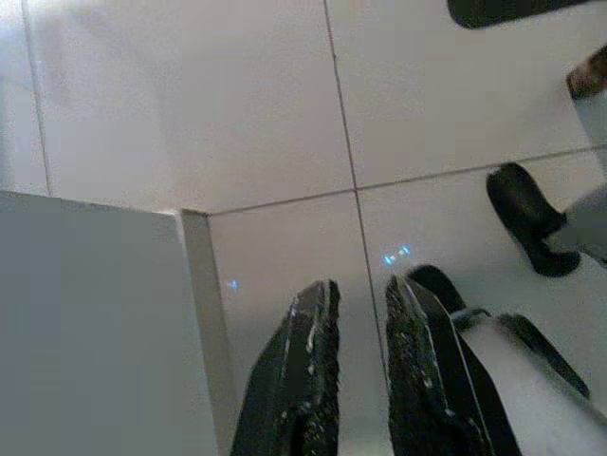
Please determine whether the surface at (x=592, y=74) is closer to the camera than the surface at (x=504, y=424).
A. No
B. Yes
A. No
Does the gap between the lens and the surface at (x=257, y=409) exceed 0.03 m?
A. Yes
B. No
A. Yes
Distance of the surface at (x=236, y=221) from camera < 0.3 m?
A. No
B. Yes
A. No
